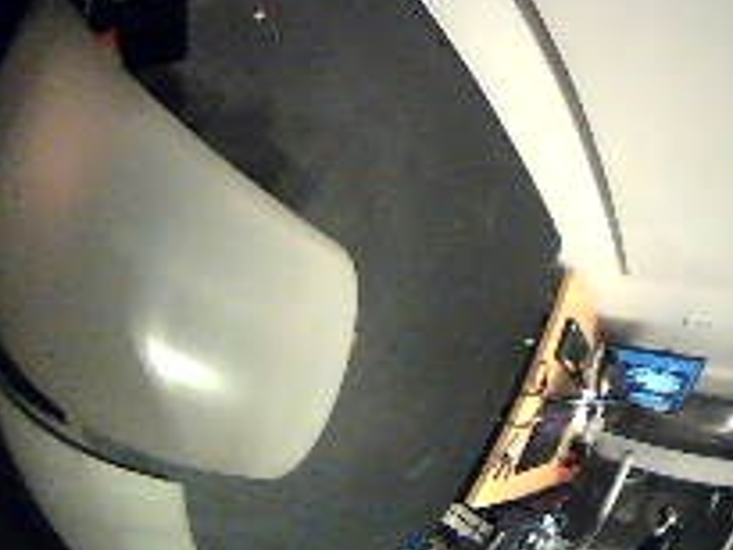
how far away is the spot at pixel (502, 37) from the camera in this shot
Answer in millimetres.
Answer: 313 millimetres from the camera.
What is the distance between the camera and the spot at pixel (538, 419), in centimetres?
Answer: 62.5 centimetres.
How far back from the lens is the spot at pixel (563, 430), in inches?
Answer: Close to 29.9 inches.
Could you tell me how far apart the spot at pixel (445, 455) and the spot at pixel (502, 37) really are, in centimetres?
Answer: My estimate is 75.8 centimetres.
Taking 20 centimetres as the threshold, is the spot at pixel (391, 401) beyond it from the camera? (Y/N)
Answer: Y
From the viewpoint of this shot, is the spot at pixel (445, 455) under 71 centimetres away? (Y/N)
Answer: Y
